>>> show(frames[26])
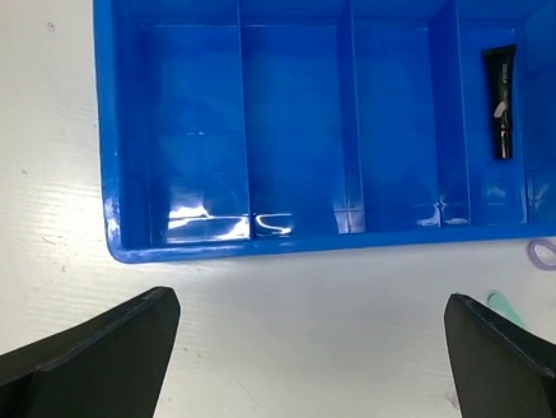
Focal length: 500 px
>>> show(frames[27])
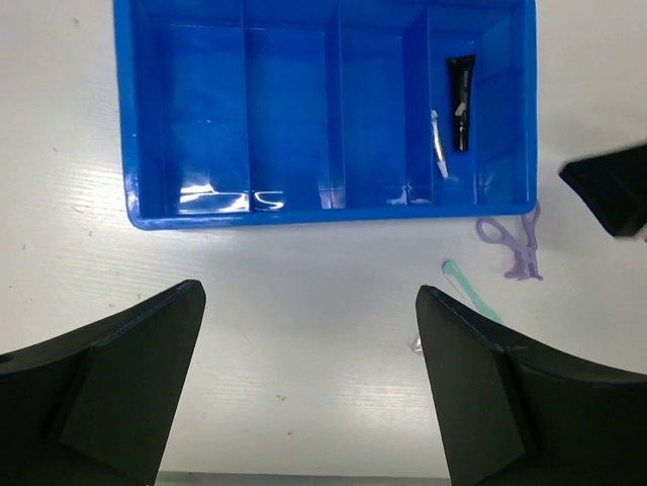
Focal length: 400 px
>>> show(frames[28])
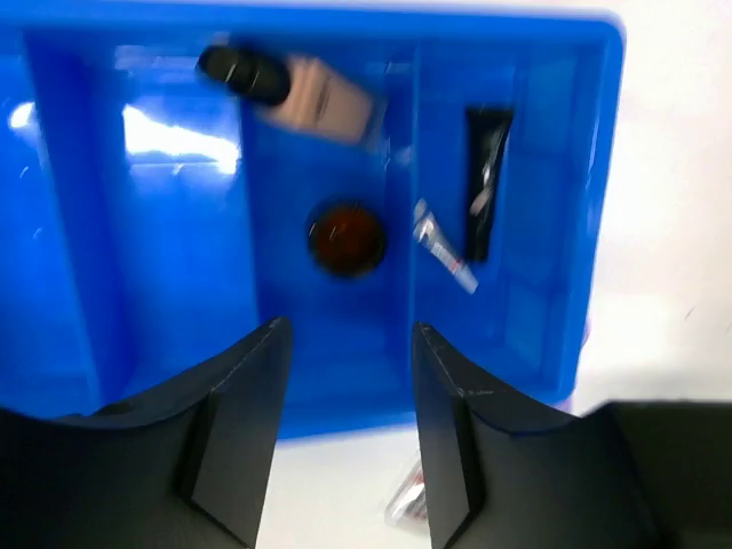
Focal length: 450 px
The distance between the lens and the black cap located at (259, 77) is 18.0 cm.
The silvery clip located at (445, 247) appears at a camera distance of 29.2 cm.
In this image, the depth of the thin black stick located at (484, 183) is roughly 27.6 cm.
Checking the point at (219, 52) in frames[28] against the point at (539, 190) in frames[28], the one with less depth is the point at (219, 52) in frames[28].
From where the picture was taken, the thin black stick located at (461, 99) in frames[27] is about 40.9 cm away.
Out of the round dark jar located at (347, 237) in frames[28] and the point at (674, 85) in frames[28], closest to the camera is the round dark jar located at (347, 237) in frames[28].
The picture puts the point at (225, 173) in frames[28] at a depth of 26.1 cm.
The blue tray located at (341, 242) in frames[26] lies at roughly 33.7 cm from the camera.
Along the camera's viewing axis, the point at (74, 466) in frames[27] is 7.7 cm out.
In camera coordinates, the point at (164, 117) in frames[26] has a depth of 41.8 cm.
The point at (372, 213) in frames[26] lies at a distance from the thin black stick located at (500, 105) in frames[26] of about 14.7 cm.
